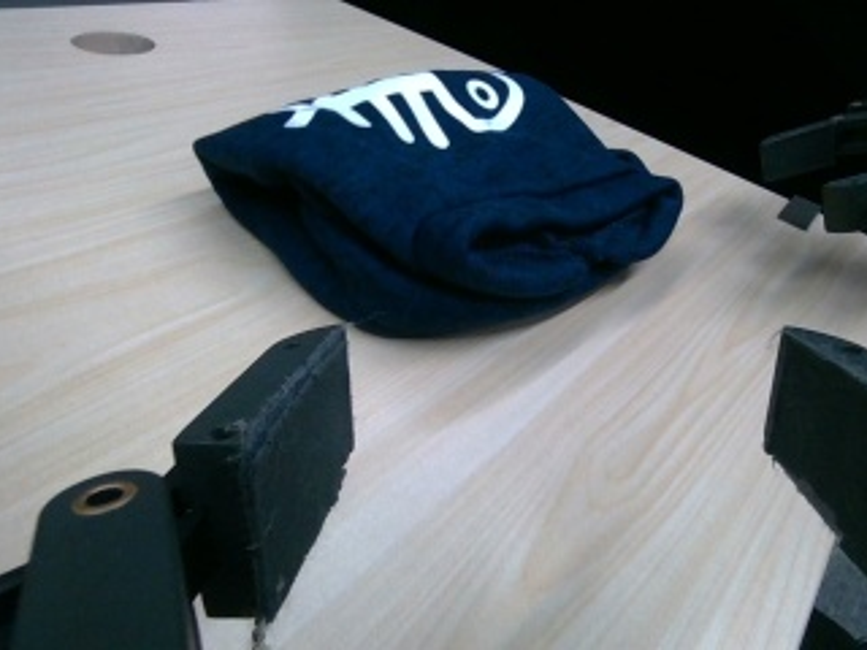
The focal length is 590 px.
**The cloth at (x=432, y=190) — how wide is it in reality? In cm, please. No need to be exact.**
20 cm

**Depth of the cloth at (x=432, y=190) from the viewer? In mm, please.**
230 mm

